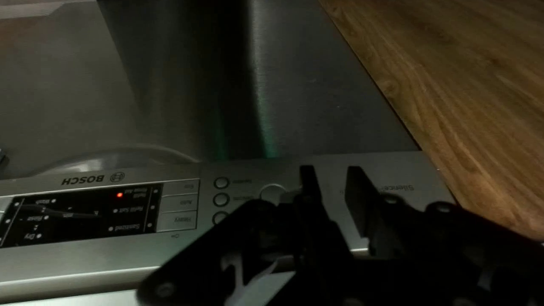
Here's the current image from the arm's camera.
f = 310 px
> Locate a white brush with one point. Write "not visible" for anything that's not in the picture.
not visible
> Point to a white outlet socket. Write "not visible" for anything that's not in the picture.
not visible
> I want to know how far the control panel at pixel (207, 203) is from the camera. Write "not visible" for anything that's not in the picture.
24.4 centimeters
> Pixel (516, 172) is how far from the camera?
29.0 centimeters
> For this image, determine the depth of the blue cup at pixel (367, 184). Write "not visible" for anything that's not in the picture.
not visible
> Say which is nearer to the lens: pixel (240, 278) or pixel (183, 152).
pixel (240, 278)
